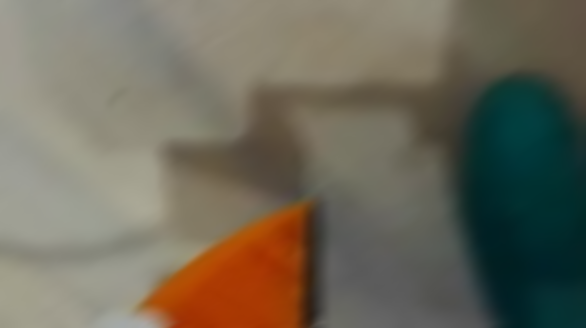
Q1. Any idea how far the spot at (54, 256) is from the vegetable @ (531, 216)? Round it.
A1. roughly 13 cm

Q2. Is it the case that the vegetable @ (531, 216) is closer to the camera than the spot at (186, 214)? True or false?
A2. true

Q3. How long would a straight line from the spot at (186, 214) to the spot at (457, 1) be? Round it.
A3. roughly 9 cm

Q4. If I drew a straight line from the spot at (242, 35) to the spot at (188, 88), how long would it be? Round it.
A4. roughly 2 cm

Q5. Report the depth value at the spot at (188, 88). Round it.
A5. roughly 19 cm

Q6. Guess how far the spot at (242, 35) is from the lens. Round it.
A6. roughly 18 cm

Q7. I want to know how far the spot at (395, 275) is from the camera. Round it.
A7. roughly 21 cm

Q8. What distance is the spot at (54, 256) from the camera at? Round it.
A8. roughly 21 cm

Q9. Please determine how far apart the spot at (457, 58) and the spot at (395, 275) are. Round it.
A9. roughly 6 cm

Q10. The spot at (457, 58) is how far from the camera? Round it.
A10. roughly 18 cm

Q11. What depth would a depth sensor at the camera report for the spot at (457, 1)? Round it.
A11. roughly 17 cm

